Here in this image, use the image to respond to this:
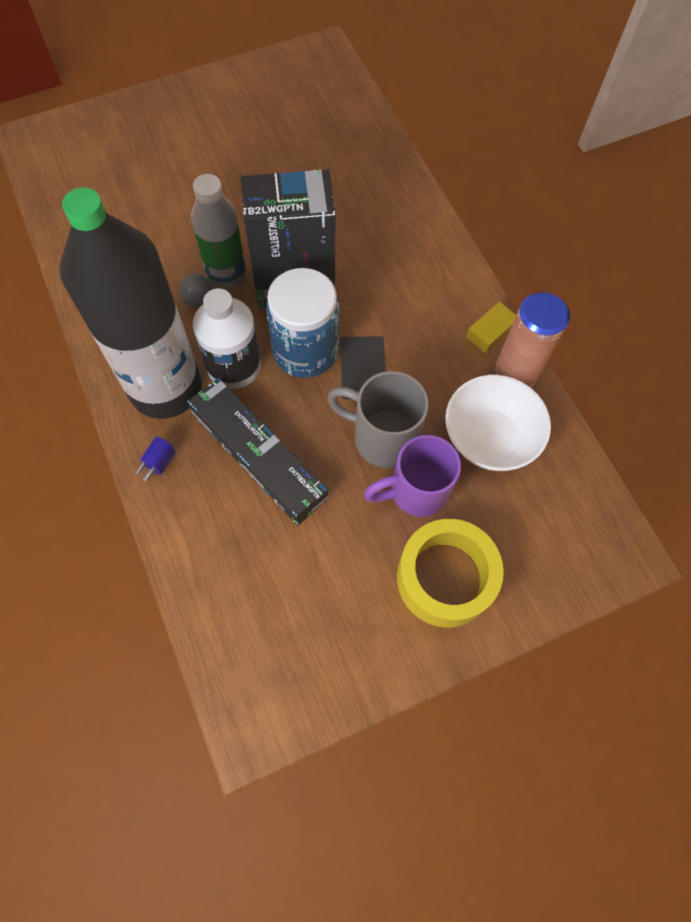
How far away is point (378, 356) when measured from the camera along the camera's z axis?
88.4 centimetres

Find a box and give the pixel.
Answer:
(258, 451)

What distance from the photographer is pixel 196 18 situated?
2.066 m

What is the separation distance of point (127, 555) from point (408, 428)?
0.852 metres

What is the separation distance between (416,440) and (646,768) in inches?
38.00

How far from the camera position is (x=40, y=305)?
1697mm

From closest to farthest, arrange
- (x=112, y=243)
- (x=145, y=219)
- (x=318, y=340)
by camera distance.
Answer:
(x=112, y=243)
(x=318, y=340)
(x=145, y=219)

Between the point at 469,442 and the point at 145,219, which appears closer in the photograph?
the point at 469,442

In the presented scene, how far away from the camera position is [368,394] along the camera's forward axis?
2.605 ft

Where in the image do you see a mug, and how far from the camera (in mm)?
(385, 411), 852 mm

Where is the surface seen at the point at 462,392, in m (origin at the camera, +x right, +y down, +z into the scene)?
(0.134, -0.079, 0.830)

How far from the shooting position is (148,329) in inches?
26.95

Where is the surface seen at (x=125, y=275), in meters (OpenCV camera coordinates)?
(-0.190, -0.160, 0.622)

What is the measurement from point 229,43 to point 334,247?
1567mm

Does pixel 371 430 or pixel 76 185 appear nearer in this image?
pixel 371 430

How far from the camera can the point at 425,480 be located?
2.692 ft

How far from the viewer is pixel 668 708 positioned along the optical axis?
138.6cm

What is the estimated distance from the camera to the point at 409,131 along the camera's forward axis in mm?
1922

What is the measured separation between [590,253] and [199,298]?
1242 millimetres
